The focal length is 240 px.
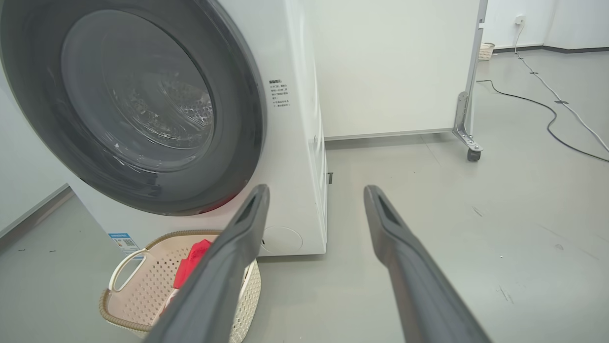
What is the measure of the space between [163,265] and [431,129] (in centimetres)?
103.7

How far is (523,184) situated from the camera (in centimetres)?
72.1

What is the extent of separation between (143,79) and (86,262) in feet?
2.11

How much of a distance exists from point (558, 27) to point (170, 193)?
3198 millimetres

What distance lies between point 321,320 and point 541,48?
10.409 feet

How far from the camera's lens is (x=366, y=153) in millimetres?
1047

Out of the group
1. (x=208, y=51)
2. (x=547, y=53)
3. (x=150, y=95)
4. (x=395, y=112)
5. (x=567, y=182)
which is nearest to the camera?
(x=208, y=51)

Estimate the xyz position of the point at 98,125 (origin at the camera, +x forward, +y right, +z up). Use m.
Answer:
(0.481, -0.409, 0.091)

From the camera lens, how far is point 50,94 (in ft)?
1.41

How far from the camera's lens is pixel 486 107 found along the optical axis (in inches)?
50.06

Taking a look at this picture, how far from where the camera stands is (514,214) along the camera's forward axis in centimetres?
62.5

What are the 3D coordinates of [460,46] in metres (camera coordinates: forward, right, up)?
(0.848, 0.540, 0.432)

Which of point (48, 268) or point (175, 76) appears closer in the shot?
point (175, 76)

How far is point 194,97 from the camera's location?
457 mm

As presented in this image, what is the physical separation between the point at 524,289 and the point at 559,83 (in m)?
1.61

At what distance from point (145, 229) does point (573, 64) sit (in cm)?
271.5

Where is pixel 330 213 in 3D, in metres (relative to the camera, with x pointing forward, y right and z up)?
(0.755, 0.081, -0.132)

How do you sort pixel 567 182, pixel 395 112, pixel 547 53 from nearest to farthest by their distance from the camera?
pixel 567 182, pixel 395 112, pixel 547 53

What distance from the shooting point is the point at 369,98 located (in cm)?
96.9

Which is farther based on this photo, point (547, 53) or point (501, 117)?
point (547, 53)

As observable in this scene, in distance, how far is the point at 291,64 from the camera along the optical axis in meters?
0.39

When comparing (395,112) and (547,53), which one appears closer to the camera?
(395,112)

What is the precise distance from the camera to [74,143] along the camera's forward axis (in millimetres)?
469
